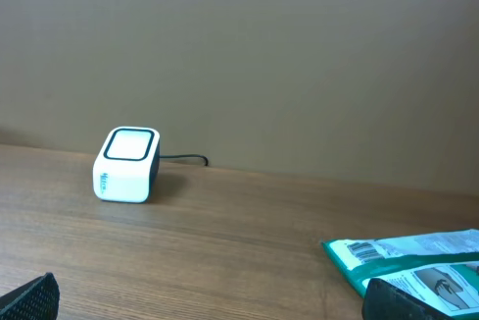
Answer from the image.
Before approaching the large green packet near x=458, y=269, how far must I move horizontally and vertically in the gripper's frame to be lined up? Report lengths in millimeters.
Right: 285mm / down: 178mm.
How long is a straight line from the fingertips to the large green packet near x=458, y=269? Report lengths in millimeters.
399mm.
